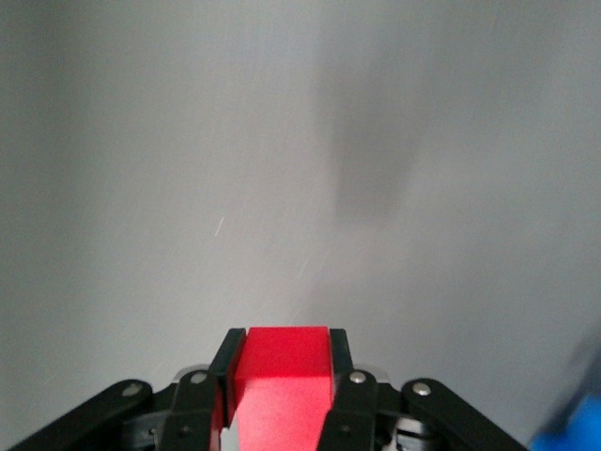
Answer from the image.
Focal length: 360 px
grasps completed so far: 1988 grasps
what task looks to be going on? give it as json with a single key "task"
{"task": "picking up or moving a red block with a gripper"}
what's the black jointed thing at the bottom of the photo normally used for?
it's a gripper, used for grabbing and holding objects.
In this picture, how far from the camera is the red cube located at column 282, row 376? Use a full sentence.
The photo places the red cube located at column 282, row 376 at a depth of 0.123 m.
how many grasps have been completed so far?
1988 grasps
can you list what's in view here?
black gripper, red block, something blue, grey surface
